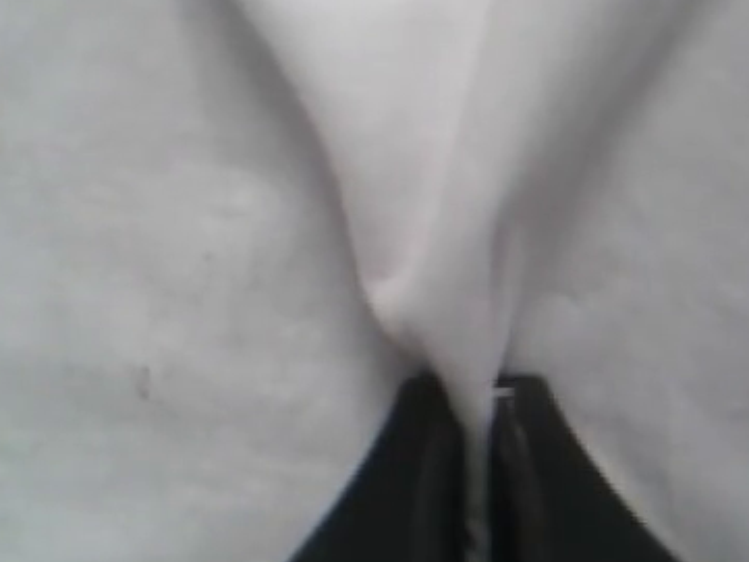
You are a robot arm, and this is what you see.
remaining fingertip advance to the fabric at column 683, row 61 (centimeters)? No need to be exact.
1 centimeter

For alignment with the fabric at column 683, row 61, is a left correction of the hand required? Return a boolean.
False

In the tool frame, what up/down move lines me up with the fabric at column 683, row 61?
Up 4.5 cm

